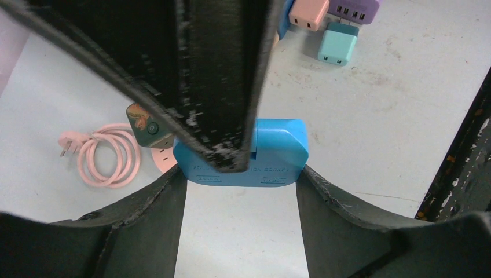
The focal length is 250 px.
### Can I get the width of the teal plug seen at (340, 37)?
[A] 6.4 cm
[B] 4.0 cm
B

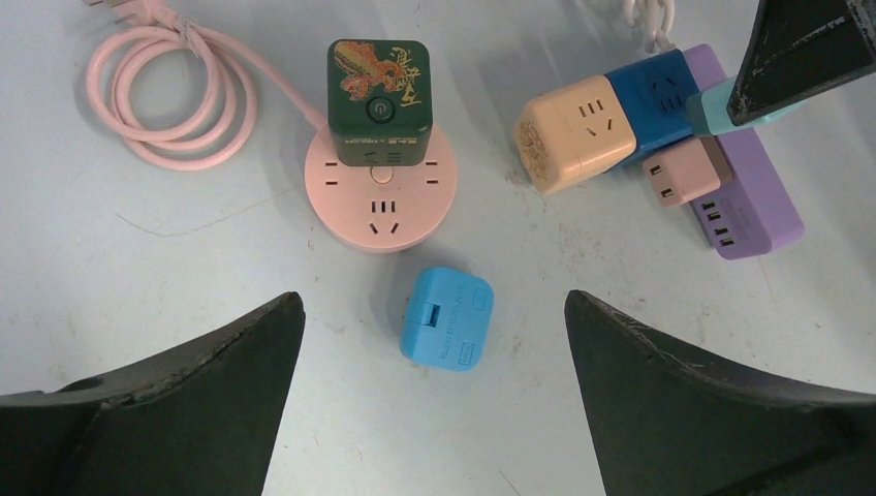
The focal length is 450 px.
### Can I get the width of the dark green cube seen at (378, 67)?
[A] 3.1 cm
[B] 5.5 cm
B

